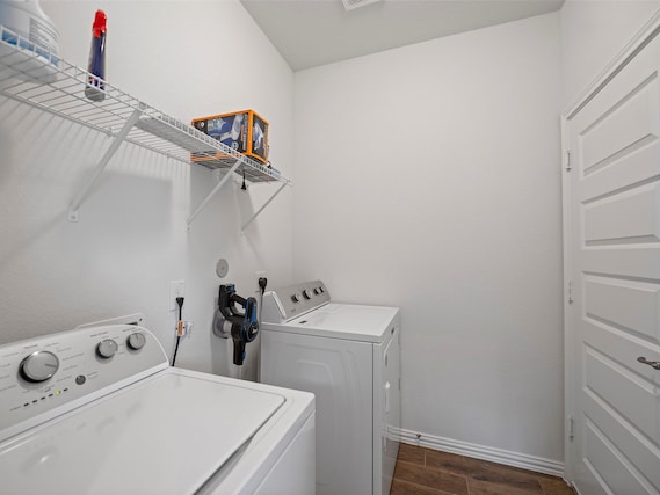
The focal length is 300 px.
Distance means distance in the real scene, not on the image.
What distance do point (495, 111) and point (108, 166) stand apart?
2.28 metres

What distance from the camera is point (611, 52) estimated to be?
1.44 meters

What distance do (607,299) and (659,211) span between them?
506 mm

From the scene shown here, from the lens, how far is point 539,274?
1978 mm

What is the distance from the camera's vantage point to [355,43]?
88.0 inches

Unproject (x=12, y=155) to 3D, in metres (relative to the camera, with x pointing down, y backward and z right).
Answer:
(-0.25, -0.76, -0.87)

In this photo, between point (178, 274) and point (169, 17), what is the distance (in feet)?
3.77

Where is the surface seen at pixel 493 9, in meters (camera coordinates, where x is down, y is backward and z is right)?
(-1.52, -1.96, 1.04)

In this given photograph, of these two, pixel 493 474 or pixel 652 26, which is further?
pixel 493 474

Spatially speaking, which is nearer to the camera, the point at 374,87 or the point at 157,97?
the point at 157,97

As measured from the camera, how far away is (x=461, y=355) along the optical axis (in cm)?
210

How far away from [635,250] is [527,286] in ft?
2.47

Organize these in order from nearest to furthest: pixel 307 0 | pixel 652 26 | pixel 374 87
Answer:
pixel 652 26
pixel 307 0
pixel 374 87

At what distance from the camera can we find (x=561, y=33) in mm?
1956

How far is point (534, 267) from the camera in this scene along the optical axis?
6.52ft

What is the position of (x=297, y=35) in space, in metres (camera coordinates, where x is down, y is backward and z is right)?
(-1.55, -2.15, -0.24)

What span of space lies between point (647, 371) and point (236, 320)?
5.60ft

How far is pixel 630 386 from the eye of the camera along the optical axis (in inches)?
51.4

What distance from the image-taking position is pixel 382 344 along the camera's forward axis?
59.2 inches

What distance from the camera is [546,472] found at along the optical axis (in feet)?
6.26

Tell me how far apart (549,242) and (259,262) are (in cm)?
188

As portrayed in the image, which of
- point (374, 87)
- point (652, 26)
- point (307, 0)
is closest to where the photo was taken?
point (652, 26)

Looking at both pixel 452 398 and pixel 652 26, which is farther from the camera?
pixel 452 398
